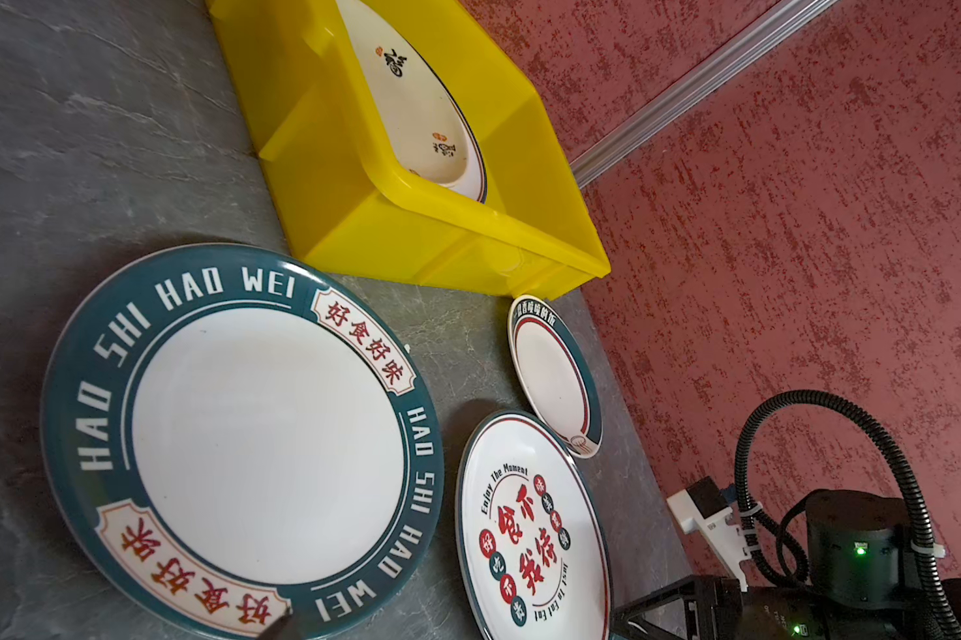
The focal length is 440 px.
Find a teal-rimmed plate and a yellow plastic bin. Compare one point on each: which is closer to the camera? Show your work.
Teal-rimmed plate: pixel (554, 372), depth ~ 51.0 cm
Yellow plastic bin: pixel (376, 222), depth ~ 25.3 cm
Compare the depths: 25.3 < 51.0
Closer: yellow plastic bin
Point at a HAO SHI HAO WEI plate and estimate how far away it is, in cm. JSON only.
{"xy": [245, 450], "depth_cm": 20.3}
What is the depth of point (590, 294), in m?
0.815
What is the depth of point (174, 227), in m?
0.220
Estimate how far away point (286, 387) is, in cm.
23.1
